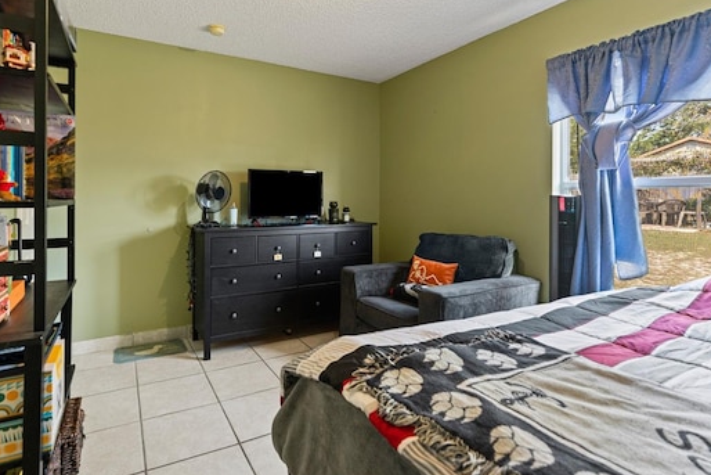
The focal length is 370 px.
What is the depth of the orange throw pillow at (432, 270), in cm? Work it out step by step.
Edges: (409, 268), (455, 277)
True span ≈ 35.1 cm
Span in the image = √((455 - 409)² + (277 - 268)²) = 47 px
Depth = focal length · true span / span in the image = 370 · 35.1 / 47 = 276.3 cm
